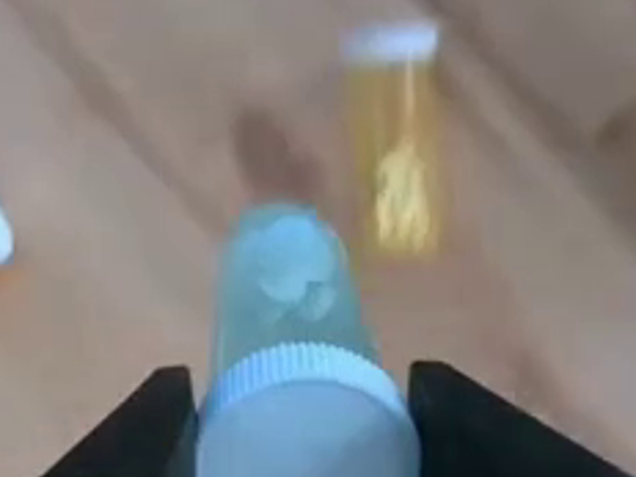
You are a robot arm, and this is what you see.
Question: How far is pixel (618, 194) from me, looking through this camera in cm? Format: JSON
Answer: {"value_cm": 26.7}

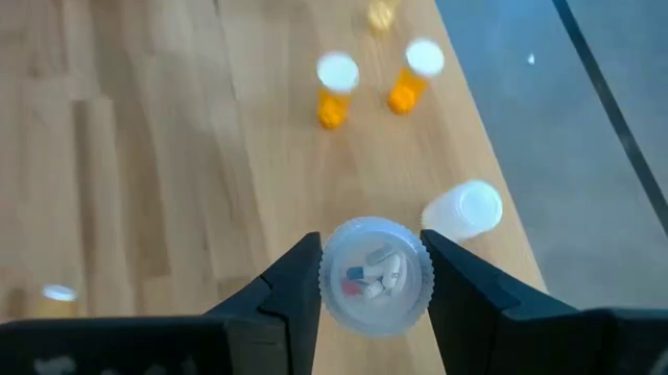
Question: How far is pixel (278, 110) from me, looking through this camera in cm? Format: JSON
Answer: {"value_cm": 27.1}

